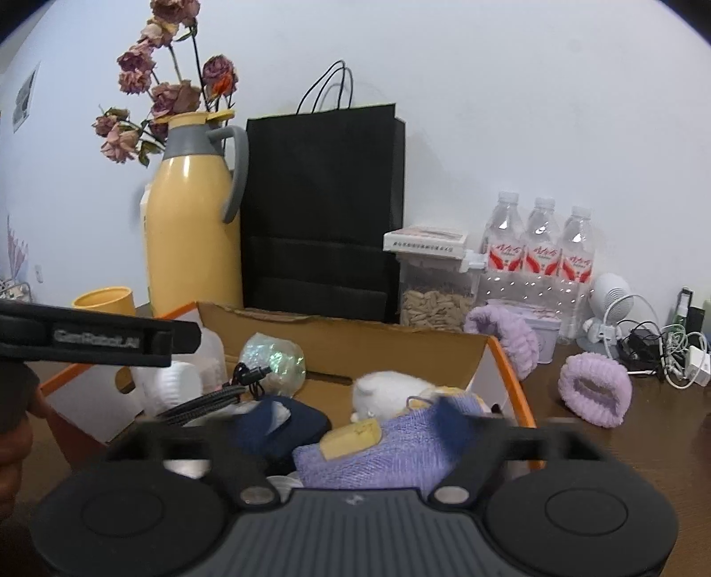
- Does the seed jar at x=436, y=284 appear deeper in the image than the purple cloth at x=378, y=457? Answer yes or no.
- yes
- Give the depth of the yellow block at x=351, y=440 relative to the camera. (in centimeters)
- 16.7 centimeters, roughly.
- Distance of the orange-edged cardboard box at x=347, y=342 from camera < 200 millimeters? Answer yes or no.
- no
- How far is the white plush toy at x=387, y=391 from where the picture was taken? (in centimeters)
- I'd say 24.9 centimeters.
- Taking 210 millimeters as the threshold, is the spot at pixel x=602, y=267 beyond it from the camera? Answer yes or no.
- yes
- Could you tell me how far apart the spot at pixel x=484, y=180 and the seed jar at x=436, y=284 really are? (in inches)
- I'd say 8.3 inches.
